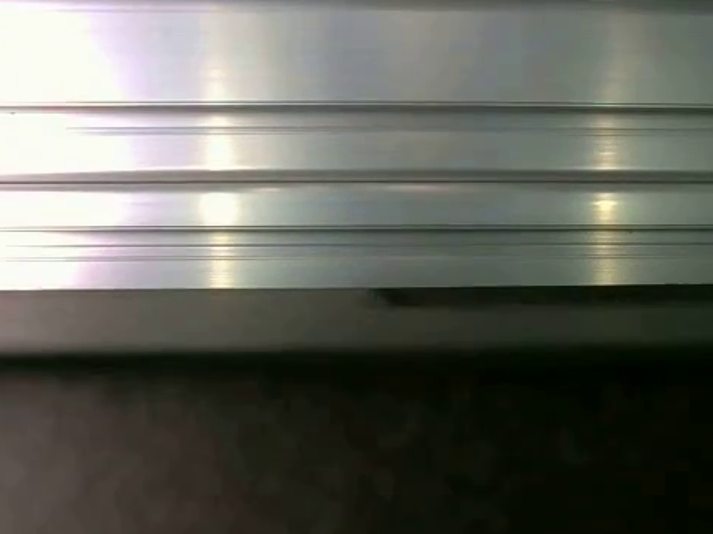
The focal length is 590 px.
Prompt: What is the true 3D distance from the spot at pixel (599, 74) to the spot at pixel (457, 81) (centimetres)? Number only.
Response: 4.6

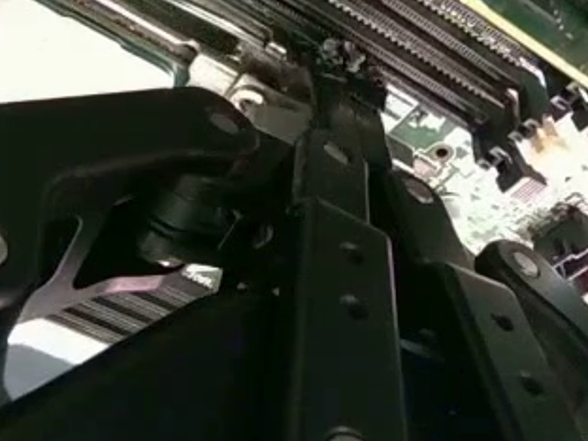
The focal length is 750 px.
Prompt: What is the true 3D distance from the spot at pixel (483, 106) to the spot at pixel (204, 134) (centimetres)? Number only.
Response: 7.0

